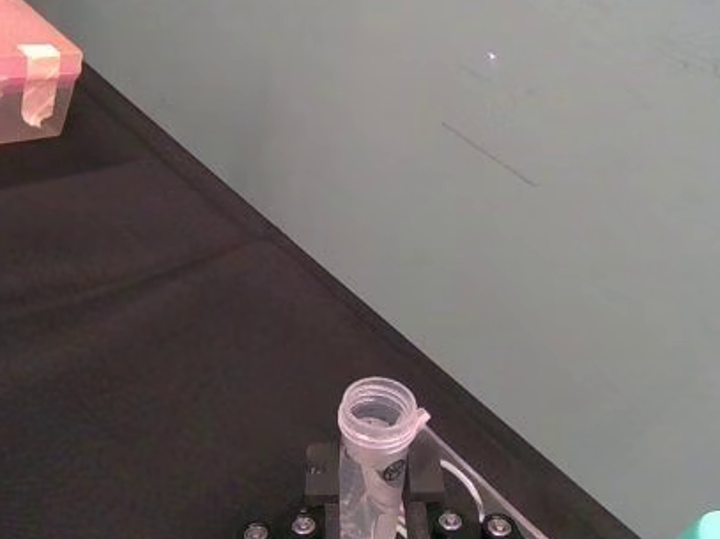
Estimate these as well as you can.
Depth reading at the spot at pixel x=27, y=308 (centimeters)?
29.8 cm

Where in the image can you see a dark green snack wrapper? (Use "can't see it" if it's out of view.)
can't see it

Guess how far the spot at pixel x=16, y=366 is from the lens. Give it in centimeters.
27.7 cm

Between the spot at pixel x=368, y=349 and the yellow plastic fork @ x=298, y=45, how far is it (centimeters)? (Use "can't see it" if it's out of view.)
can't see it

